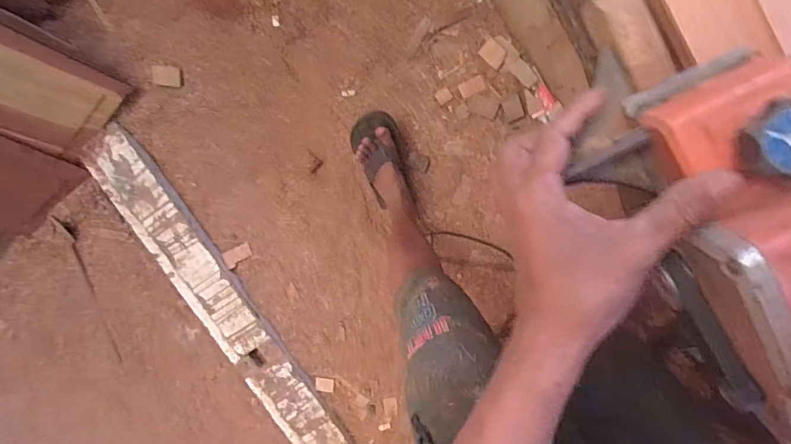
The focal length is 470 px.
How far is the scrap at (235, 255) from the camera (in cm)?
117.1
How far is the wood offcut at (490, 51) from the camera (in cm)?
104.7
